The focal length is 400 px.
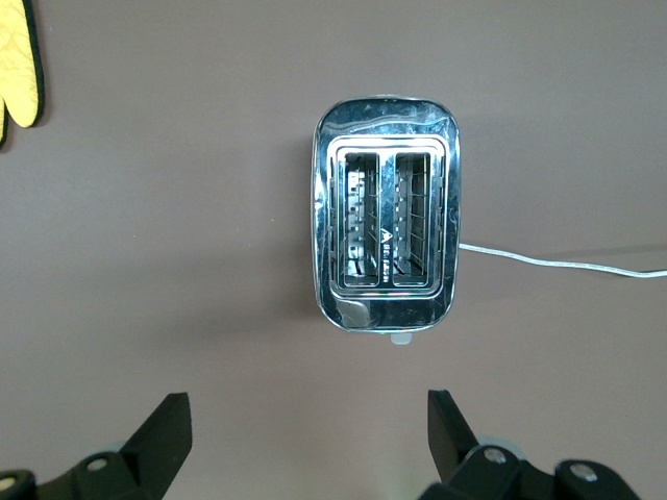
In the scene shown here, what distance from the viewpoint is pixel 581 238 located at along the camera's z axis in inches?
23.57

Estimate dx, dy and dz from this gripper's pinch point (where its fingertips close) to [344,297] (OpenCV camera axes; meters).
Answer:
(0.020, -0.011, 0.266)

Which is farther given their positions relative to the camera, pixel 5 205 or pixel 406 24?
pixel 5 205

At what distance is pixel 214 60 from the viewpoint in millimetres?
563

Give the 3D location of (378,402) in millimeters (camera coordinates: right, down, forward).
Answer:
(68, 240, 639)

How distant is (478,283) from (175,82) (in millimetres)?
530

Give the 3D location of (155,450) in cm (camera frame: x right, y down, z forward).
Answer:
(-5.5, 6.1, 12.2)

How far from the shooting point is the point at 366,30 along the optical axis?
1.827 ft

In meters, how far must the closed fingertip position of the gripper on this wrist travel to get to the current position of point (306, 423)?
0.527

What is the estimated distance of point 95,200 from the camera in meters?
0.592

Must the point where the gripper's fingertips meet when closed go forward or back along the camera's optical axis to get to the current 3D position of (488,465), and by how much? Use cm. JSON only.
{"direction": "back", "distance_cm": 6.3}

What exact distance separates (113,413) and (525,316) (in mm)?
669

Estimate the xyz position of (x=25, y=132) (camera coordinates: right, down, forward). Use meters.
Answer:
(-0.450, -0.172, 0.578)

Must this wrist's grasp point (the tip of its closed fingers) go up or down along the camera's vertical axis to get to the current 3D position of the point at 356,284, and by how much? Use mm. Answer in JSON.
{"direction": "up", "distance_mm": 24}

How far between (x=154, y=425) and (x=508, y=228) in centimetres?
56.9

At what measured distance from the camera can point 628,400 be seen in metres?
0.637

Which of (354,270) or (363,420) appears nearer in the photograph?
(354,270)

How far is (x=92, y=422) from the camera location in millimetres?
644

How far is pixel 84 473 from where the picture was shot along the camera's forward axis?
101 mm

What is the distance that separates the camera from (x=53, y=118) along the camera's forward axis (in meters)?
0.575

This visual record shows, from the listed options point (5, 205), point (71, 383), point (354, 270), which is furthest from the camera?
point (71, 383)

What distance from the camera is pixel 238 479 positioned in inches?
25.95

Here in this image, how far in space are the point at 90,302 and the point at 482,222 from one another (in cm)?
60.6

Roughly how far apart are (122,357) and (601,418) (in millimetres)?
769

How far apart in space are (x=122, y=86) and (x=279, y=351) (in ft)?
1.475

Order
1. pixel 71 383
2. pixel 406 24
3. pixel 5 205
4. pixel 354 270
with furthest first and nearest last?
pixel 71 383
pixel 5 205
pixel 406 24
pixel 354 270

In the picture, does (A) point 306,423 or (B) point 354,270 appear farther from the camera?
(A) point 306,423
